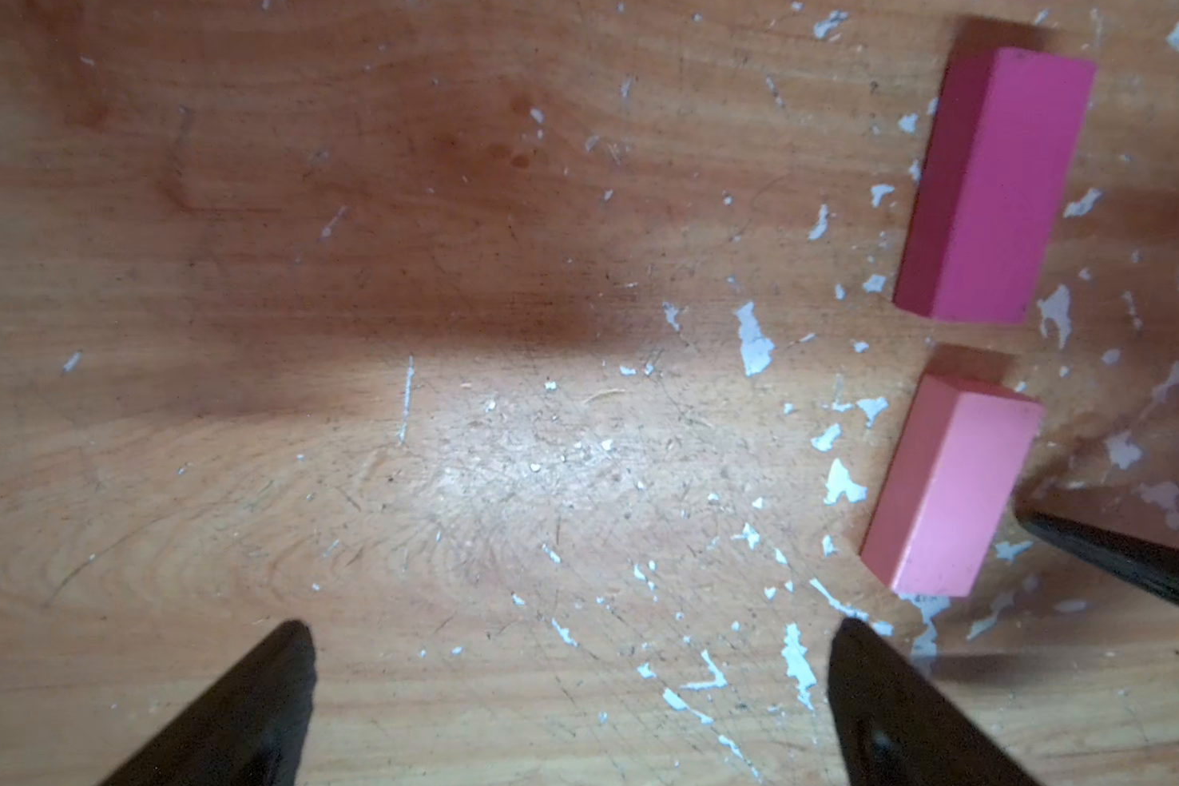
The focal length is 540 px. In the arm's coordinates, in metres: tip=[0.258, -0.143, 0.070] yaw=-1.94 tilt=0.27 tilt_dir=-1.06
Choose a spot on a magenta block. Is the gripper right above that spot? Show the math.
Magenta block: at (1012, 94)
Where the gripper would land: (535, 486)
Gap right in the picture ≈ 0.110 m
Gap up in the picture ≈ 0.093 m
Picture right, in the arm's axes = (cos(yaw), sin(yaw)) = (cos(-1.94), sin(-1.94)) = (-0.361, -0.933)
Picture up, in the arm's axes = (-sin(yaw), cos(yaw)) = (0.933, -0.361)
Move = gap right × picture right + gap up × picture up = 0.110 × (-0.361, -0.933) + 0.093 × (0.933, -0.361) = (0.047, -0.136) m
New position = tip + move = (0.258, -0.143) + (0.047, -0.136) = (0.305, -0.279) m
Distance to move = √(0.047² + (-0.136)²) = 0.144 m
Lined up (within 0.02 m)? 0.144 ≥ 0.02, so no
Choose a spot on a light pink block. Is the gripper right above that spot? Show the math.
Light pink block: at (970, 430)
Where the gripper would land: (535, 486)
Gap right in the picture ≈ 0.118 m
Gap up in the picture ≈ 0.013 m
Picture right, in the arm's axes = (cos(yaw), sin(yaw)) = (cos(-1.94), sin(-1.94)) = (-0.361, -0.933)
Picture up, in the arm's axes = (-sin(yaw), cos(yaw)) = (0.933, -0.361)
Move = gap right × picture right + gap up × picture up = 0.118 × (-0.361, -0.933) + 0.013 × (0.933, -0.361) = (-0.030, -0.115) m
New position = tip + move = (0.258, -0.143) + (-0.030, -0.115) = (0.228, -0.258) m
Distance to move = √((-0.030)² + (-0.115)²) = 0.119 m
Lined up (within 0.02 m)? 0.119 ≥ 0.02, so no
